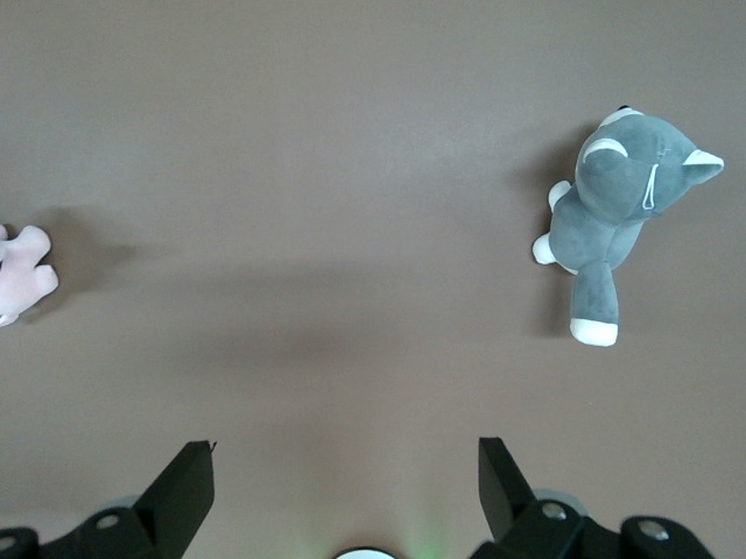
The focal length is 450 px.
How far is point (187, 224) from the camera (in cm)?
61.4
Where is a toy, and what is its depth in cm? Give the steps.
Position in the image: (27, 282)
Edges: (29, 226), (29, 308)
Span in pixels = 308 - 226 = 82 px
Actual span ≈ 11.0 cm
Distance = focal length * actual span / span in pixels = 450 * 11.0 / 82 = 60.4 cm
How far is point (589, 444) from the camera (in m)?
0.67
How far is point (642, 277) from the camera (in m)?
0.62
